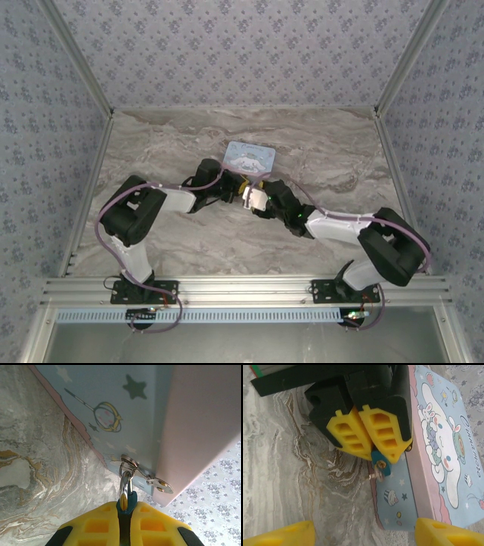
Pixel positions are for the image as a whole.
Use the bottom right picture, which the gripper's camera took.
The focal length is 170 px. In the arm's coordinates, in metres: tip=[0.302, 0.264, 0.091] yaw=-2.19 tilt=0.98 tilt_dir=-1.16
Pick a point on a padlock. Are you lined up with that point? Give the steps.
Padlock: pixel (380, 466)
Going straight down, the gripper lands at: (313, 527)
Offset right in the image ≈ 0.029 m
Offset up in the image ≈ 0.045 m
Image right, in the arm's axes = (cos(yaw), sin(yaw)) = (cos(-2.19), sin(-2.19)) = (-0.580, -0.814)
Image up, in the arm's axes = (-sin(yaw), cos(yaw)) = (0.814, -0.580)
Move = offset right × image right + offset up × image up = 0.029 × (-0.580, -0.814) + 0.045 × (0.814, -0.580) = (0.020, -0.050) m
Goal = tip + move = (0.302, 0.264) + (0.020, -0.050) = (0.322, 0.214) m
Length of the move = √(0.020² + (-0.050)²) = 0.054 m
Lined up (within 0.02 m)? 0.054 ≥ 0.02, so no
